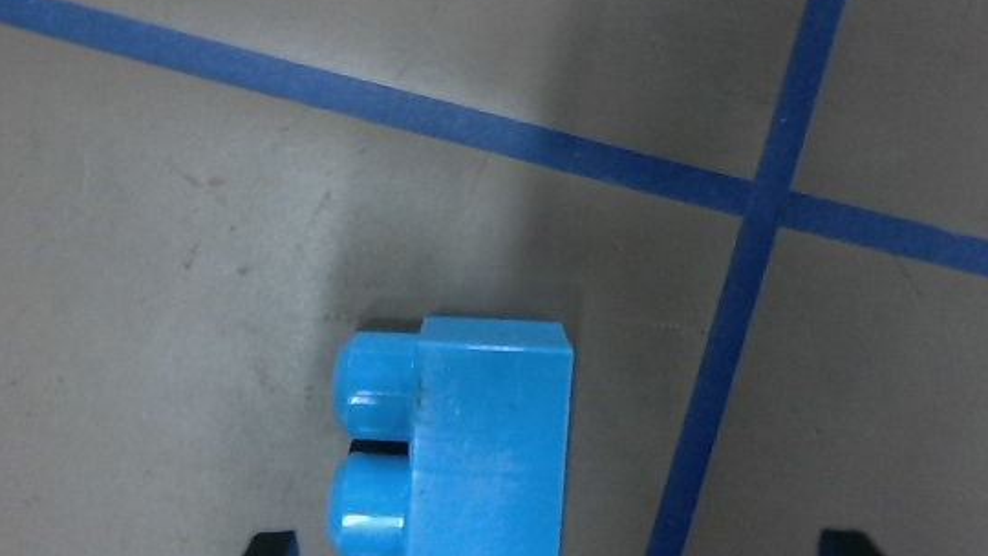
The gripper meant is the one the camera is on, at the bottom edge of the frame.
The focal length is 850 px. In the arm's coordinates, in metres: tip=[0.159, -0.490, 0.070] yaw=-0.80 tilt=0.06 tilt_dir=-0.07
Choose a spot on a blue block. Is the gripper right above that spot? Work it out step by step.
Blue block: at (463, 511)
Where the gripper would land: (544, 468)
Error right in the image ~ -0.020 m
Error up in the image ~ -0.010 m
Image right, in the arm's axes = (cos(yaw), sin(yaw)) = (cos(-0.80), sin(-0.80)) = (0.697, -0.717)
Image up, in the arm's axes = (-sin(yaw), cos(yaw)) = (0.717, 0.697)
Move = error right * image right + error up * image up = -0.020 * (0.697, -0.717) + (-0.010) * (0.717, 0.697) = (-0.021, 0.007) m
Goal = tip + move = (0.159, -0.490) + (-0.021, 0.007) = (0.138, -0.483) m
Distance to move = sqrt((-0.021)**2 + 0.007**2) = 0.022 m
Lined up (within 0.02 m)? 0.022 >= 0.02, so no
